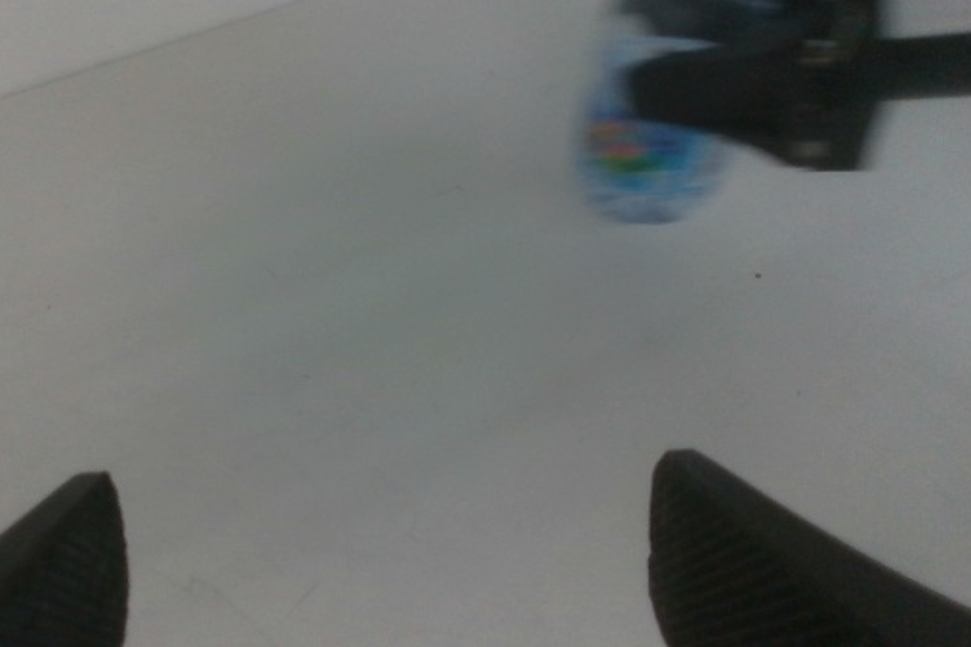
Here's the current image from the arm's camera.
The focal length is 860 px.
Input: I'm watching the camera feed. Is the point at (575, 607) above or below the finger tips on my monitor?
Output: Below
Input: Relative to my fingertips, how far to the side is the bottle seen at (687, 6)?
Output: Right by 12.2 cm
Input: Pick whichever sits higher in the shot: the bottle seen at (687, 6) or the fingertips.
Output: The bottle seen at (687, 6)
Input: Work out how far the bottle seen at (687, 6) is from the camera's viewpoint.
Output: 34.1 cm
